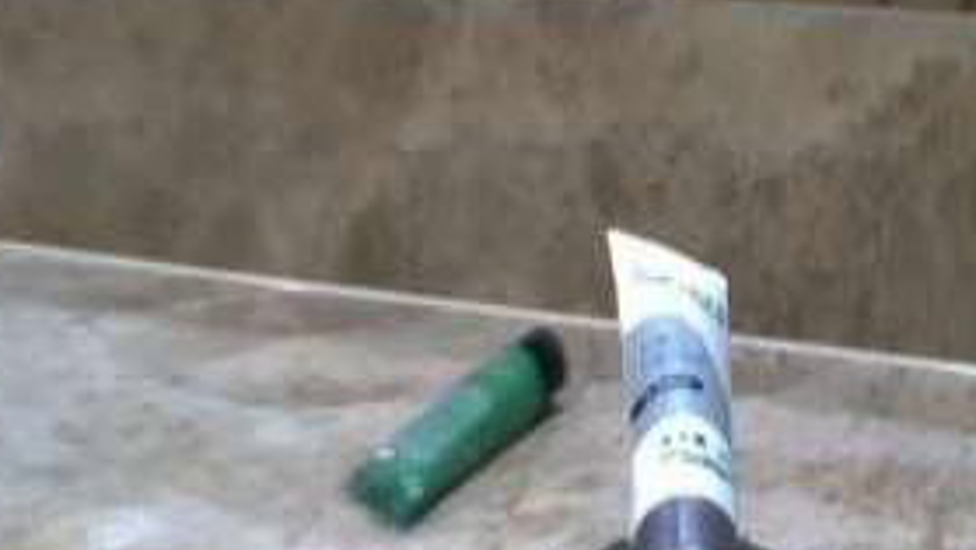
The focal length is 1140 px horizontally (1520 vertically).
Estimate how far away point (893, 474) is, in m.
0.449
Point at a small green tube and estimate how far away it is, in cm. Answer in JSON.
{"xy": [498, 401], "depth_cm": 46.9}
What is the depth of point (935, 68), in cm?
49.2
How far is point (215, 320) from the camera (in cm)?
56.8
